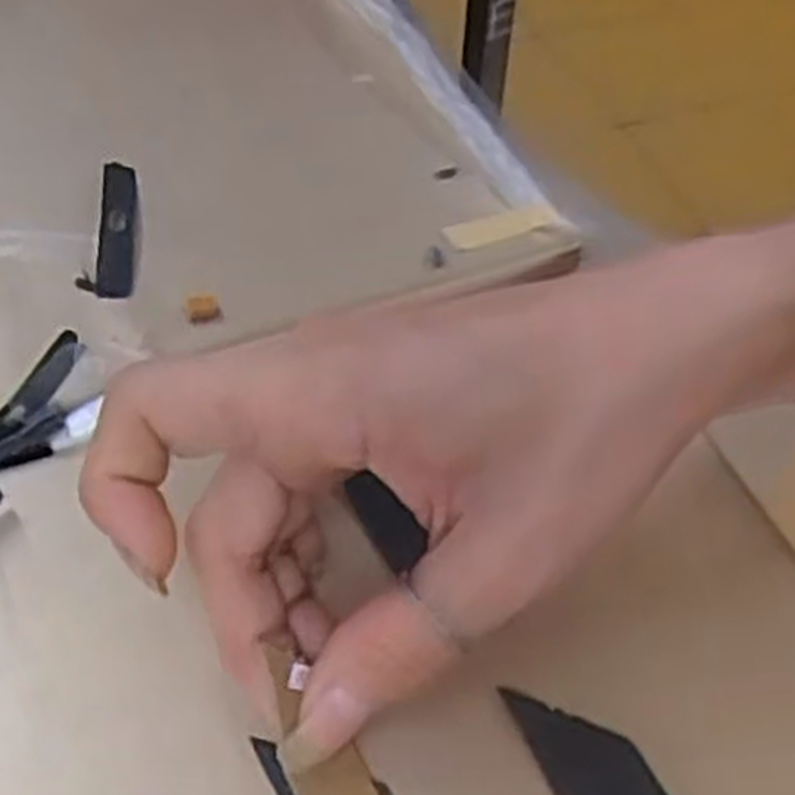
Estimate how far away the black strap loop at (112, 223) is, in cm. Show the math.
Edges: (132, 167), (100, 299)
Real span ≈ 4.0 cm
Apparent span = √((132 - 100)² + (299 - 167)²) = 136 px
Focal length ≈ 1190 px
Depth = focal length · real span / apparent span = 1190 · 4.0 / 136 = 35.0 cm
